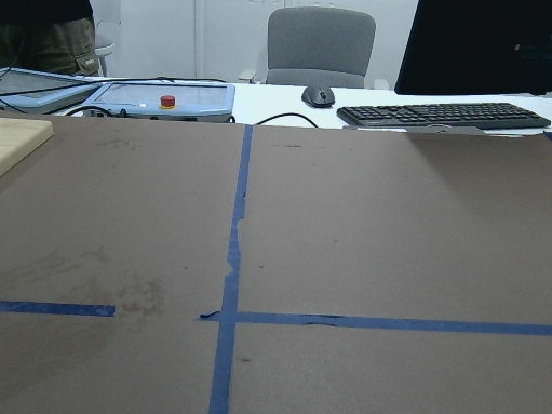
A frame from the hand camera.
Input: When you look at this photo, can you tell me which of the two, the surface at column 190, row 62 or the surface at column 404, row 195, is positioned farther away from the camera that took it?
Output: The surface at column 190, row 62
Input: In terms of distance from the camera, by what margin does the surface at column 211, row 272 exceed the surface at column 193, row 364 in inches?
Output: Roughly 3.2 inches
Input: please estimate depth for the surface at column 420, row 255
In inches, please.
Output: Roughly 15.5 inches
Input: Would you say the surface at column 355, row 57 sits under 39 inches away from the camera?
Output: No
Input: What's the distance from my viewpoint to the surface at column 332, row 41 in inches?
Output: Roughly 81.4 inches
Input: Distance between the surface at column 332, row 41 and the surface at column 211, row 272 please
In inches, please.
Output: Roughly 74.2 inches
